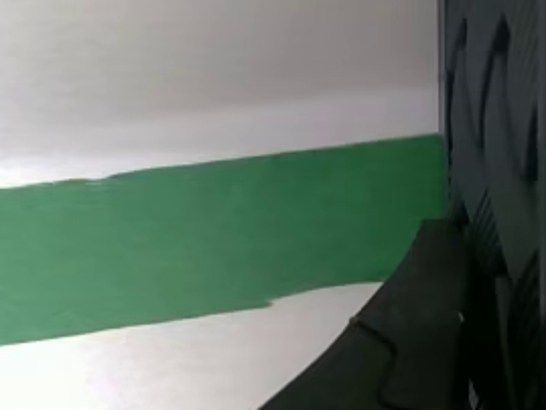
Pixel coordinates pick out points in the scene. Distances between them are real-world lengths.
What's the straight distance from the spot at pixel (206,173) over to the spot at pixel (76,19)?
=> About 2.8 centimeters apart.
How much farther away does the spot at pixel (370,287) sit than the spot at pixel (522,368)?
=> 4.9 centimeters.
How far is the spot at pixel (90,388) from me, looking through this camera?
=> About 12.8 centimeters from the camera.
